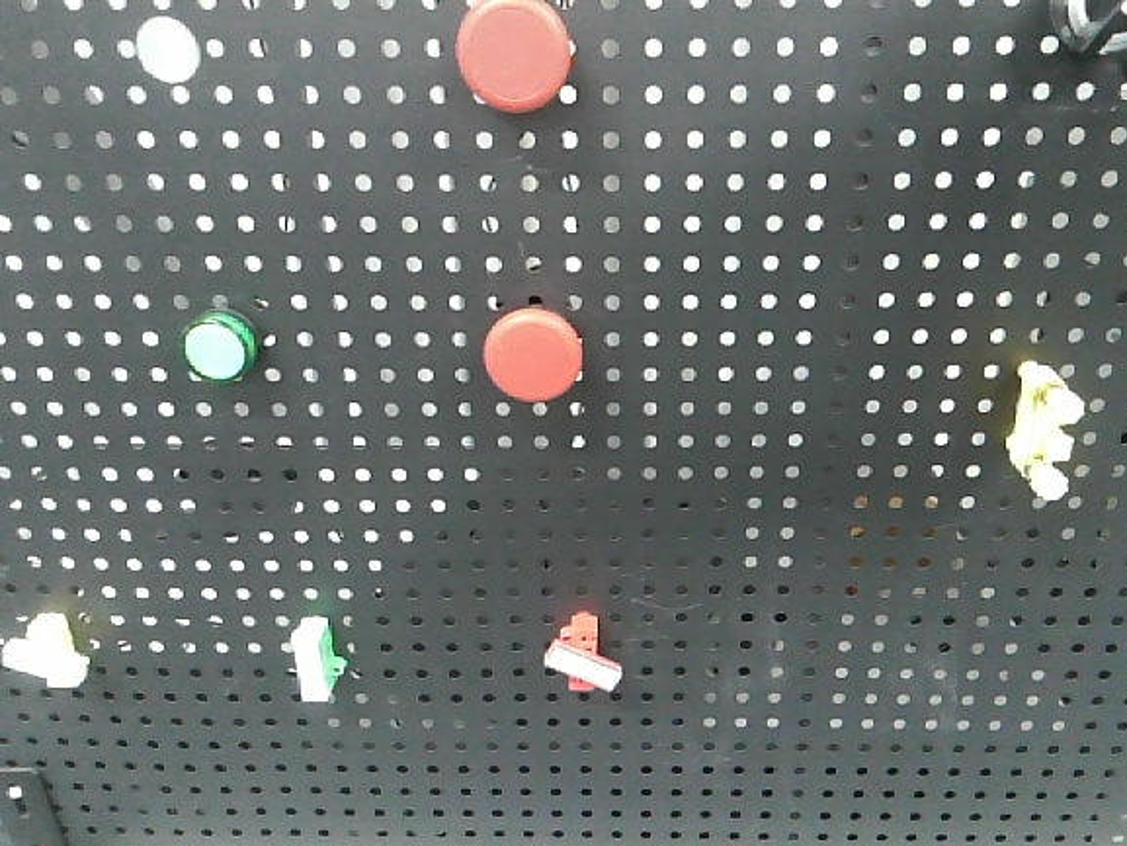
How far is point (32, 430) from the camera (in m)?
0.42
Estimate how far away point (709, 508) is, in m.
0.43
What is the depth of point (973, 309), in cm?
39.4
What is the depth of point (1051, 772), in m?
0.50
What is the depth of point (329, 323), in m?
0.39
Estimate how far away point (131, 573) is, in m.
0.45
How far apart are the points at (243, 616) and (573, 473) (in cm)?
17.8
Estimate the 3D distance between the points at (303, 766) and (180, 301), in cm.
25.1
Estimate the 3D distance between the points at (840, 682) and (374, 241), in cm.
30.1
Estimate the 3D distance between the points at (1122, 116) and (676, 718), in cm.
32.8
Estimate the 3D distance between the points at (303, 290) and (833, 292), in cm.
21.3
